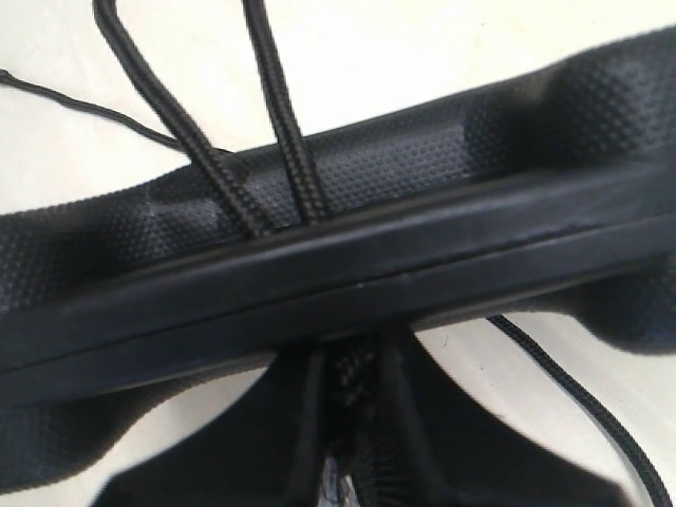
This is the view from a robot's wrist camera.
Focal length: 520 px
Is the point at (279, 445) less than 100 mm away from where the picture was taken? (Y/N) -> Y.
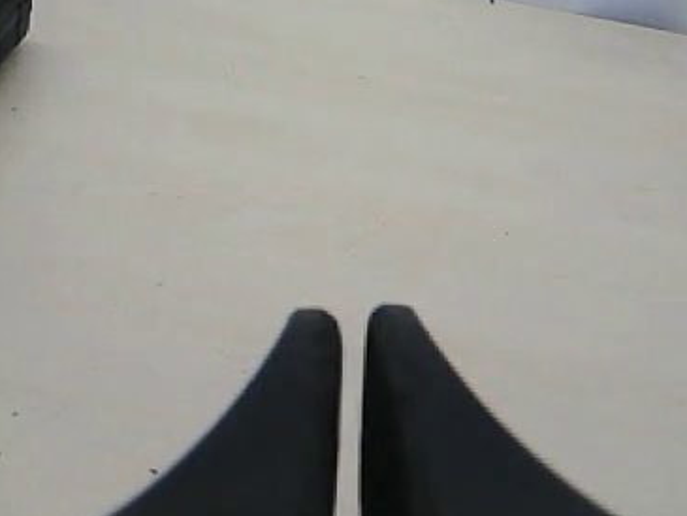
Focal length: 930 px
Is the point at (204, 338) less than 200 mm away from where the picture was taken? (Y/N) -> N.
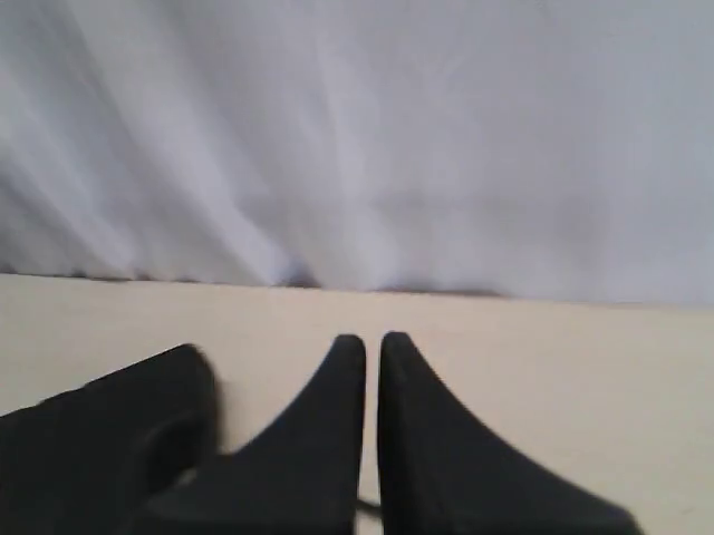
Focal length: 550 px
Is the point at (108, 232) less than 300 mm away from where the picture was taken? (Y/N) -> N.
